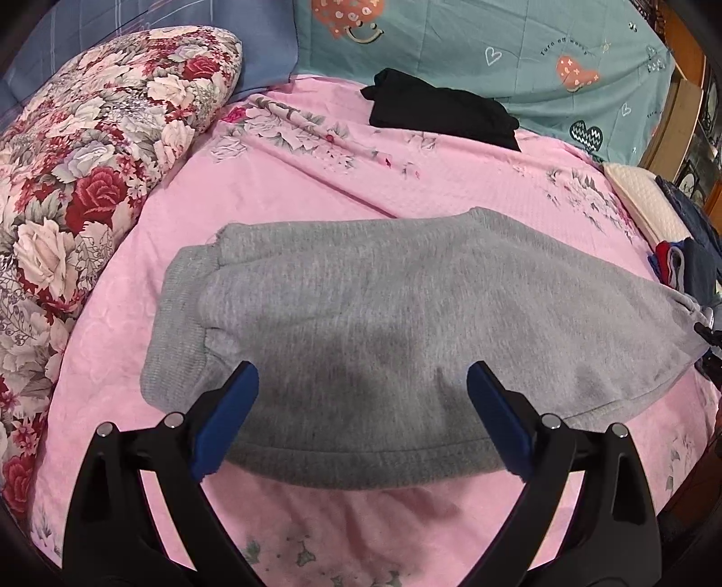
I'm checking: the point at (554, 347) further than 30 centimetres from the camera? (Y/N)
N
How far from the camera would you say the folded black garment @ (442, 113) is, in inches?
approx. 14.7 inches
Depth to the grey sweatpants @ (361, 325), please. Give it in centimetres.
approx. 15.9 centimetres
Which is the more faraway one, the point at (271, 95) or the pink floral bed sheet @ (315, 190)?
the point at (271, 95)
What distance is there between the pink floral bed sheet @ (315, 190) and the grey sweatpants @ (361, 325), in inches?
approx. 7.0 inches
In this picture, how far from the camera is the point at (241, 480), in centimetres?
approx. 10.9 centimetres
